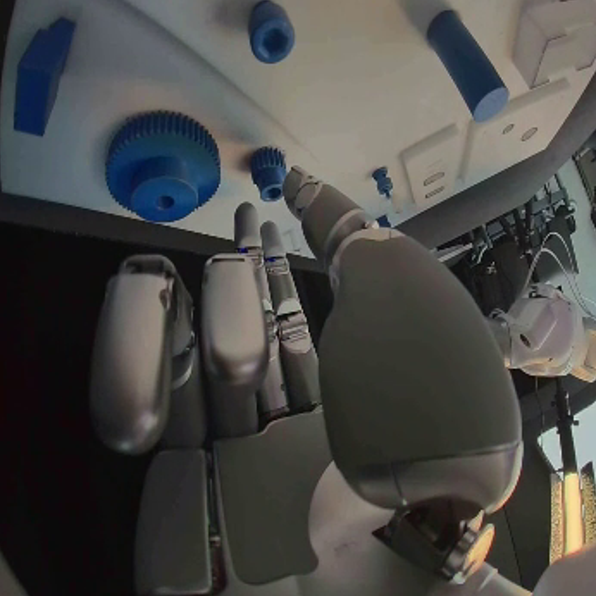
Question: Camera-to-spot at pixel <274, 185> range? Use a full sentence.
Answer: The spot at pixel <274, 185> has a depth from the camera of 128 millimeters.

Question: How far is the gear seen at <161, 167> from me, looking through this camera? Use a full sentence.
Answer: From where the picture was taken, the gear seen at <161, 167> is about 93 millimeters away.

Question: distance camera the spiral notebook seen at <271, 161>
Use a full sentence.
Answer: There isn't a spiral notebook in this view.

